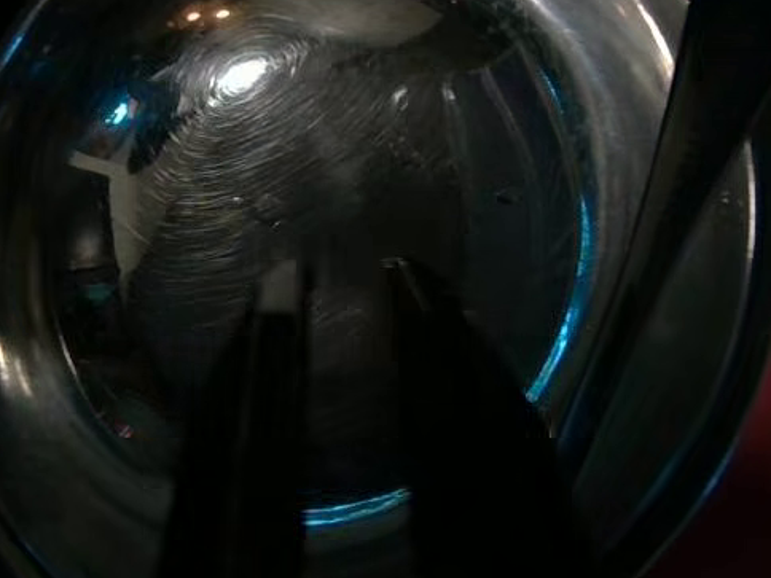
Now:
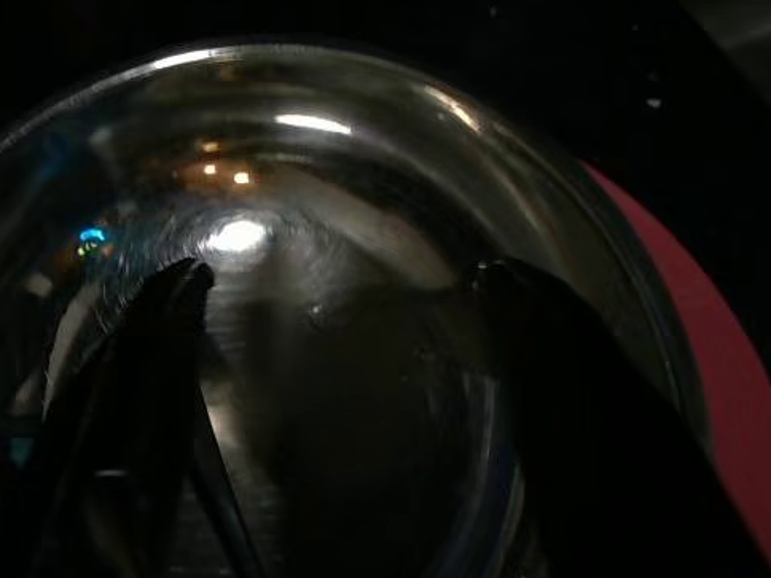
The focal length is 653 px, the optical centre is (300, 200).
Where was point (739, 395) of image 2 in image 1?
out of view
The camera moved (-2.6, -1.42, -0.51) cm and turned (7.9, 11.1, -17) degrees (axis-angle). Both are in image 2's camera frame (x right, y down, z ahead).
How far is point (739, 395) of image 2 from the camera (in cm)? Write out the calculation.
In image 1: out of view, so can't triangulate
Depth ≈ 17.0 cm
